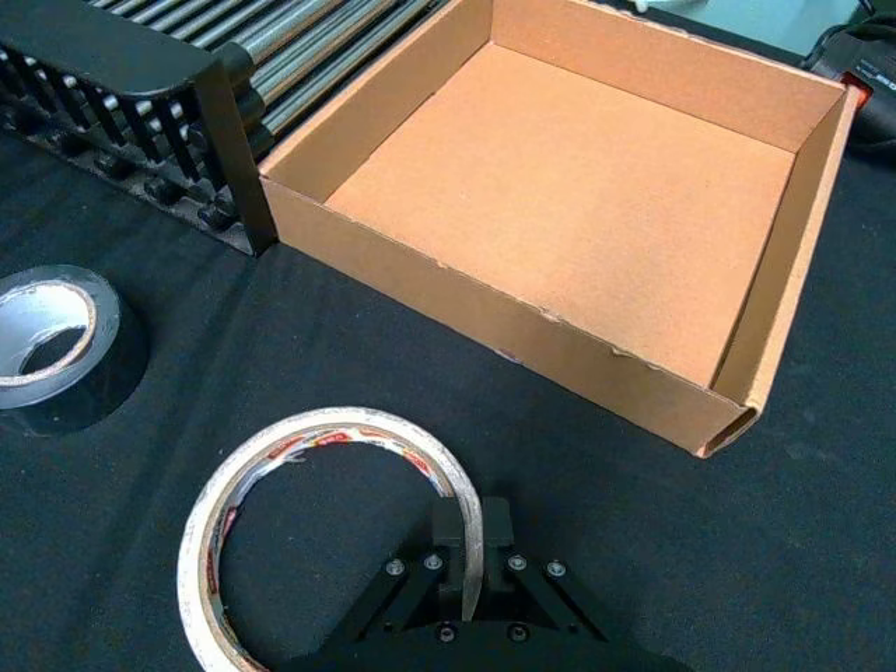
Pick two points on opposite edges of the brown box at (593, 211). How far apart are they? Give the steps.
Real size ≈ 20.1 cm
Edges: (312, 118), (802, 281)
Apparent size = √((802 - 312)² + (281 - 118)²) = 516 px
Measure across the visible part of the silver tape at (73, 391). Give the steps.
Real size ≈ 6.1 cm
Edges: (73, 266), (73, 430)
Apparent size = 430 - 266 = 164 px
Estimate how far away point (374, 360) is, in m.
0.217
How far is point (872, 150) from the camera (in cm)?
28.5
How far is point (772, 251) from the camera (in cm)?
23.7
